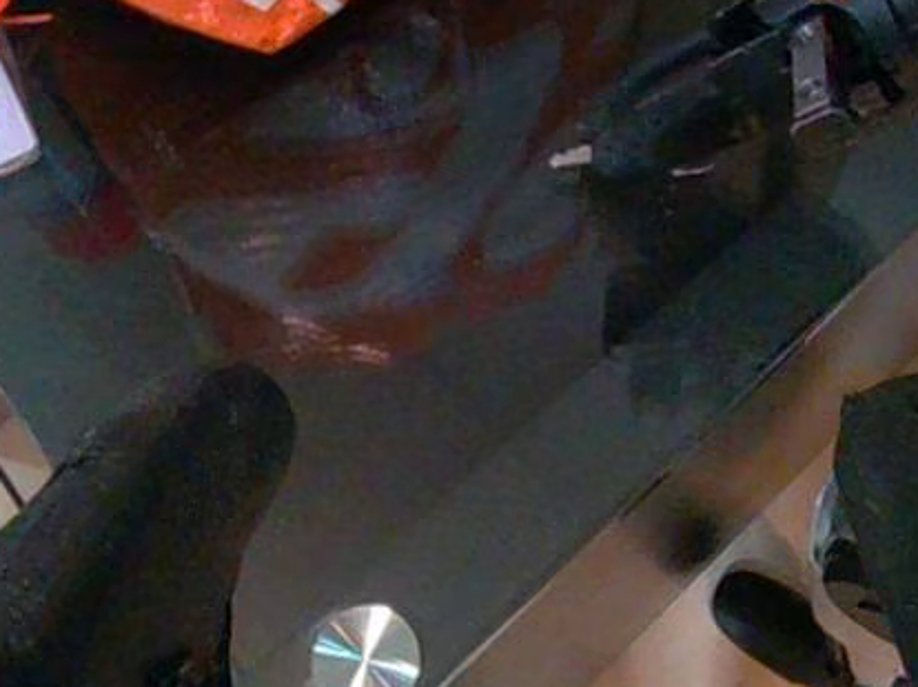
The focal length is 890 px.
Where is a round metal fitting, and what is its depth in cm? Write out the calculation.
Pixel: (364, 659)
Endpoints: (311, 662), (420, 662)
Size in pixels = 420 - 311 = 109 px
Actual size: about 2.7 cm
Depth = focal length * actual size / size in pixels = 890 * 2.7 / 109 = 22.0 cm
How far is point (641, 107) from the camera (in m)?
0.280
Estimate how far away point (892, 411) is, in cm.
9.0
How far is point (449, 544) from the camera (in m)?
0.229
